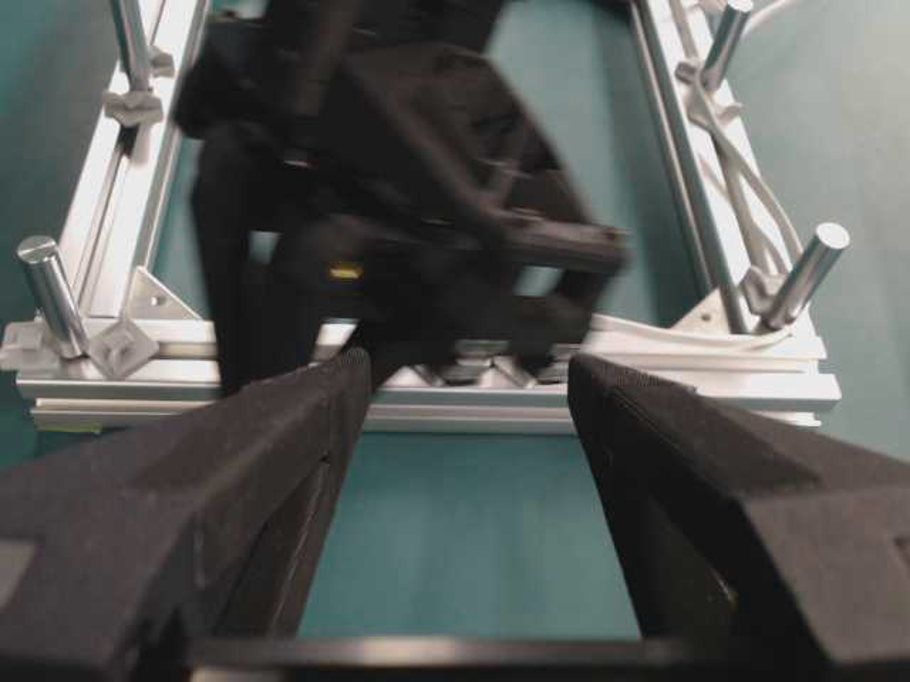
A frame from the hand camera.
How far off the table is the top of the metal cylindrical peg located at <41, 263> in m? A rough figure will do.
roughly 0.08 m
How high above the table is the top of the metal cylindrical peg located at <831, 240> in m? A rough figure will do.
roughly 0.08 m
